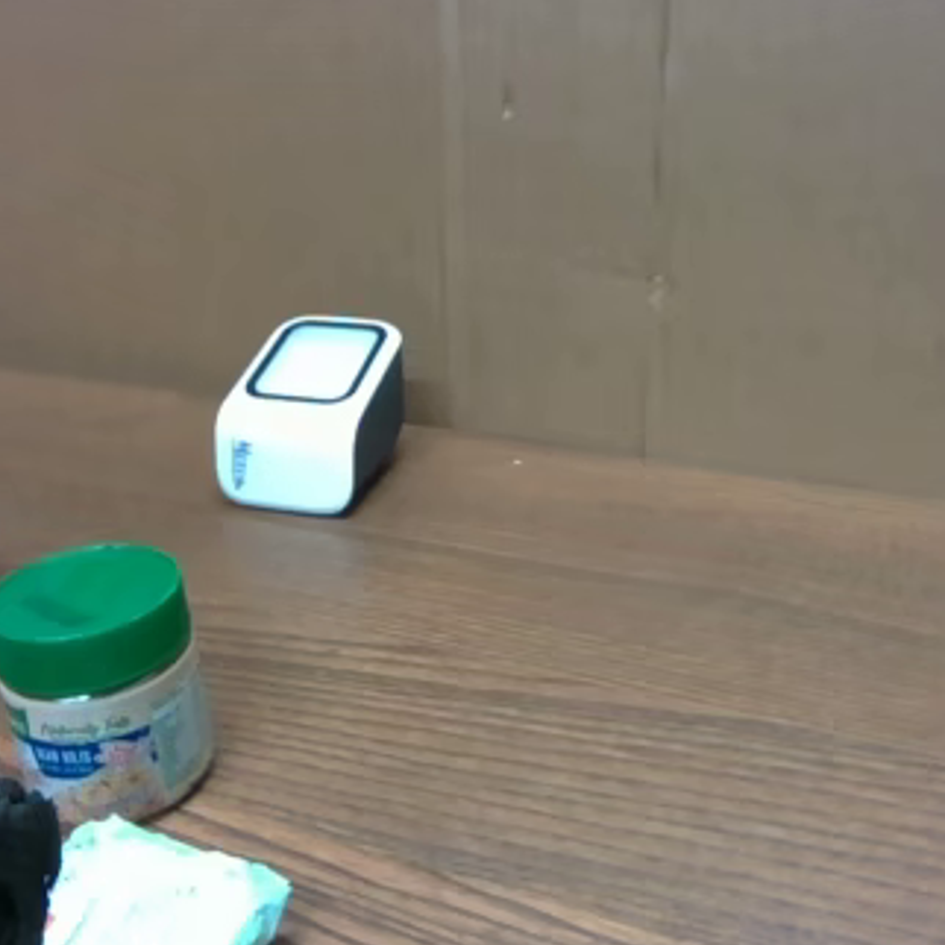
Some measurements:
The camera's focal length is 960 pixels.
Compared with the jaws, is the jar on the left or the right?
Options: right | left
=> left
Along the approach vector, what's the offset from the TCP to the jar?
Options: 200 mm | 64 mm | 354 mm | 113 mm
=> 200 mm
